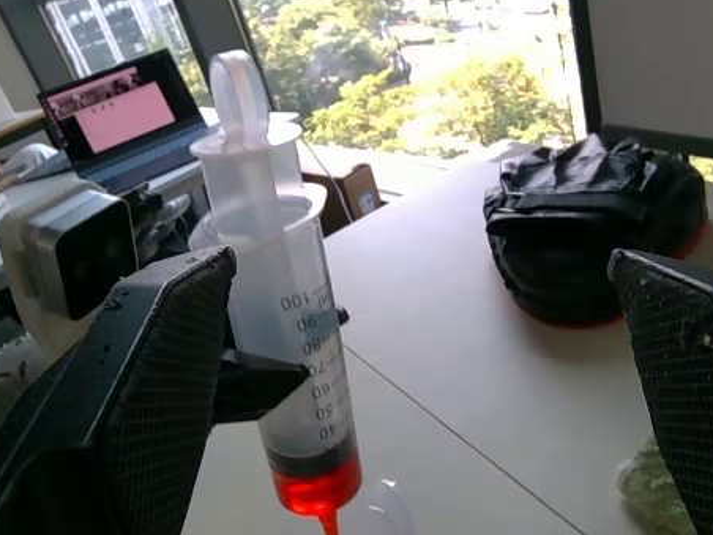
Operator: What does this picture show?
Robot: A large clear syringe with some red liquid in its tip stands between black gripper jaws above a white table, with a black bag, a laptop and a window behind.
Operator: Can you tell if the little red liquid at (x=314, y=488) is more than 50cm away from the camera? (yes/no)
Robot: No
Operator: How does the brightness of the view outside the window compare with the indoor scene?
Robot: Outside is much brighter, partly overexposed
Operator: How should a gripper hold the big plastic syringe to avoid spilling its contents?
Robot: By the barrel, without pushing the plunger
